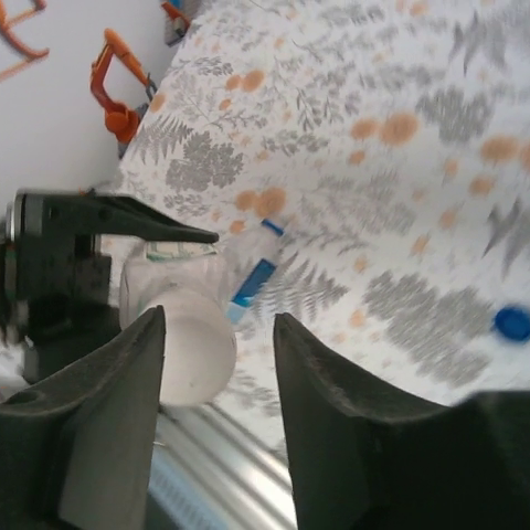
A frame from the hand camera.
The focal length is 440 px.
Is the small blue bottle cap at (515, 322) farther from the right or left edge of the photo?
=> left
If the camera were centred on the labelled bottle at (257, 258) and should pan to centre the small blue bottle cap at (515, 322), which pan direction would be an error, left or right?
=> left
